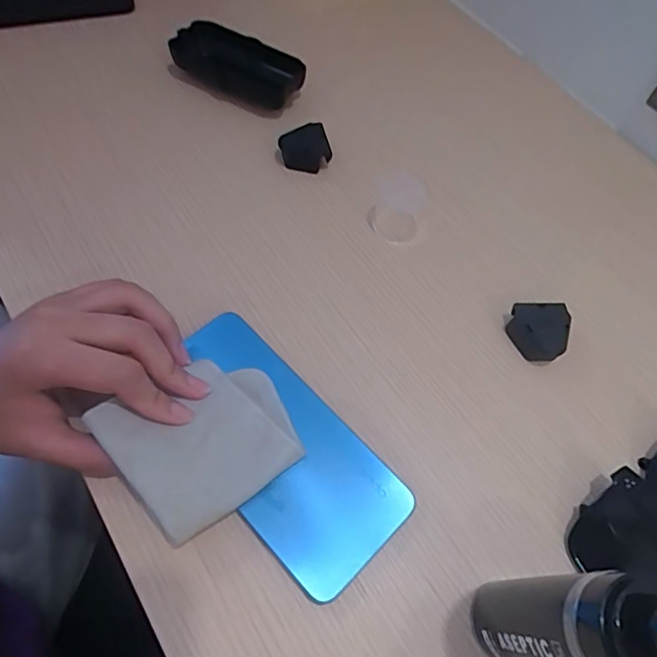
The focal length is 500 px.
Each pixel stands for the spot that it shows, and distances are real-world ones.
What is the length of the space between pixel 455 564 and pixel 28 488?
439 millimetres

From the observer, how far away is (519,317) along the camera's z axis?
0.324 meters

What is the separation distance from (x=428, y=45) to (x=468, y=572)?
17.73 inches

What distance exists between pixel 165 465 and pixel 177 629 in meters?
0.077

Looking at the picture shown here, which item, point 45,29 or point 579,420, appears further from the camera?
point 45,29

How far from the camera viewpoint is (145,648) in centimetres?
53.0

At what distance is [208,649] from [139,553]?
57mm

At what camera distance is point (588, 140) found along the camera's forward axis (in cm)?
43.0

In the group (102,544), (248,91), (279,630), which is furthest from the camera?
(102,544)

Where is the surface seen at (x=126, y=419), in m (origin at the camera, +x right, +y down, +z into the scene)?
(-0.105, 0.047, 0.257)

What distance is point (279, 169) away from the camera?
15.24 inches

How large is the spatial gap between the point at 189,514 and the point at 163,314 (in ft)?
0.352

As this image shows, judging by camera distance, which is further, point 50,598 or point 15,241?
point 50,598

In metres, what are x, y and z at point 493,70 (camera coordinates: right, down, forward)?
(0.147, -0.230, 0.442)

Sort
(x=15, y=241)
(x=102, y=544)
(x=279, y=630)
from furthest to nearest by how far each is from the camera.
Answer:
(x=102, y=544) > (x=15, y=241) > (x=279, y=630)

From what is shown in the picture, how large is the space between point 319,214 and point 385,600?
0.822 ft

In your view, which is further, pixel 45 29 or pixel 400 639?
pixel 45 29

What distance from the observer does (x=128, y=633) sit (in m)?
0.532

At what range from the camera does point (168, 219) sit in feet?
1.165

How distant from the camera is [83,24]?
44.0 centimetres

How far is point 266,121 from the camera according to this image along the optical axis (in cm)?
41.0

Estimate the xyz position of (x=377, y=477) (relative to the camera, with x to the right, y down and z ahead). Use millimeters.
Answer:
(27, 83, 276)

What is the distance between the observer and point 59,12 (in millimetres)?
434
